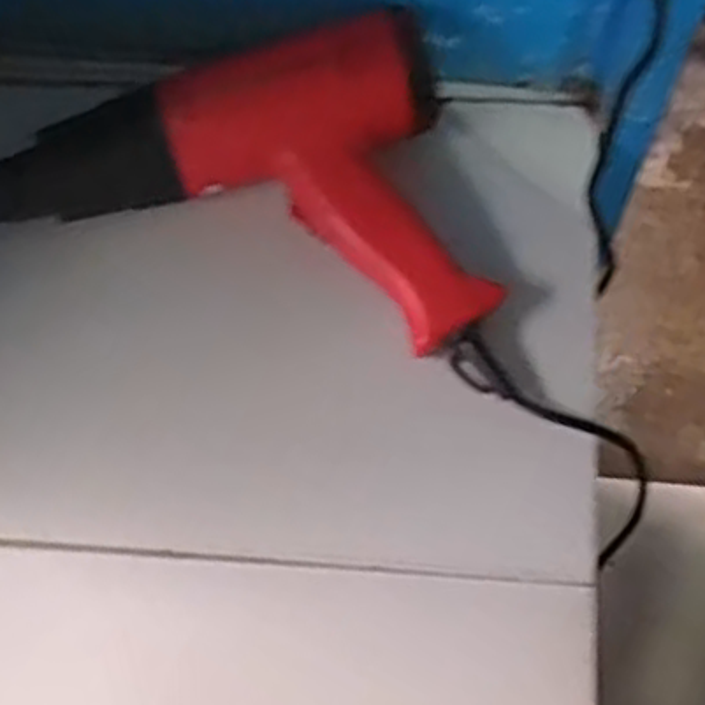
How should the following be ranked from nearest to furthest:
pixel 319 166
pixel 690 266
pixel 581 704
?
pixel 581 704
pixel 319 166
pixel 690 266

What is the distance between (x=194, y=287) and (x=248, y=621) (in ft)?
0.621

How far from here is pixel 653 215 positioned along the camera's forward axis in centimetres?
177.7

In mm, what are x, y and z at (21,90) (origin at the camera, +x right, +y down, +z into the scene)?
(-203, -161, 697)

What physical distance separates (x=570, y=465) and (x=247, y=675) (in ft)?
0.667

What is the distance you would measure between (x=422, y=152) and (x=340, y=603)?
266mm

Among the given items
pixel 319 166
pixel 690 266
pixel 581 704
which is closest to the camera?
pixel 581 704

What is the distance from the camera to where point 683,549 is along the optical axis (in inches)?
56.25

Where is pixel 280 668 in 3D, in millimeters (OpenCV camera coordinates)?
(-37, 163, 567)

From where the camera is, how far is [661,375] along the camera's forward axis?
159.8 cm

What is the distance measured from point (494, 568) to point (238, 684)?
14.7cm

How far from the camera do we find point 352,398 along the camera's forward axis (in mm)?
629

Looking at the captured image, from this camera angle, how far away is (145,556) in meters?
0.575

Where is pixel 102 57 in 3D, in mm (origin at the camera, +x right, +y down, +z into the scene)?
(-155, -183, 704)

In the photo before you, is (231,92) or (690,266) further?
(690,266)

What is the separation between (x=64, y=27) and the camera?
0.690 metres

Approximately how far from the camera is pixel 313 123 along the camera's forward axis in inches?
24.26

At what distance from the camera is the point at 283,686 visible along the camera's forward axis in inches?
22.19

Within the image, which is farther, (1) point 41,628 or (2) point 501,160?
(2) point 501,160

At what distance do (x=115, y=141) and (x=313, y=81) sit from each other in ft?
0.377

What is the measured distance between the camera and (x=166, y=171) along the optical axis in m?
0.626

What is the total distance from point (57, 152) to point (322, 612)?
0.959 ft

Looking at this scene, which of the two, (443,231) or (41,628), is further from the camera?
(443,231)
